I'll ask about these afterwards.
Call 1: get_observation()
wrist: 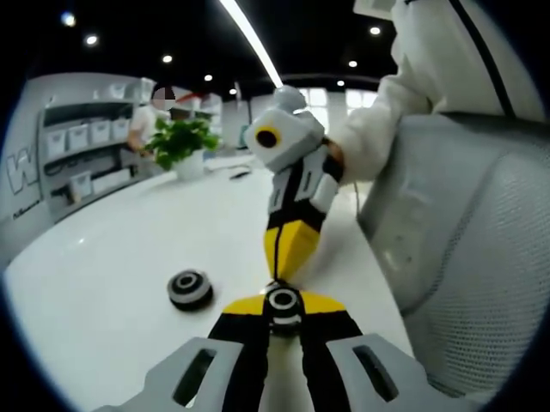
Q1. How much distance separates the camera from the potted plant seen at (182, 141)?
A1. 65.0 centimetres

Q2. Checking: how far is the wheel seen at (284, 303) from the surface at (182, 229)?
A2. 23.6 centimetres

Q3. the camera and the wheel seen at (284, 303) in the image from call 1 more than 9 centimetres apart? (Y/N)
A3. Y

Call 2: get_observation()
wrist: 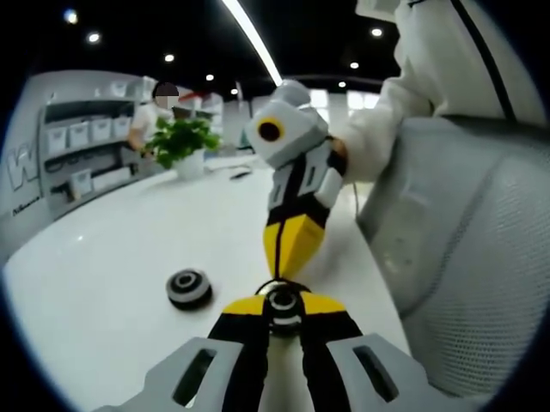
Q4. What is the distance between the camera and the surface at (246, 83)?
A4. 426.3 centimetres

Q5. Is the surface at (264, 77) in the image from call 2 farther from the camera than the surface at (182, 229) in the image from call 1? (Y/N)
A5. Y

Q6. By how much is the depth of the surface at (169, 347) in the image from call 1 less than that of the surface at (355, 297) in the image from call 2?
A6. 4.8 centimetres

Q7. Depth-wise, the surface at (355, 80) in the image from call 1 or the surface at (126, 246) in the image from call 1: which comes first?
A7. the surface at (126, 246) in the image from call 1

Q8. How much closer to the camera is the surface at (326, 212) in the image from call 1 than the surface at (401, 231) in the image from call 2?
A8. 4.3 centimetres

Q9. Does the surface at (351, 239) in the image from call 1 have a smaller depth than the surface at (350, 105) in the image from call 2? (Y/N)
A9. Y

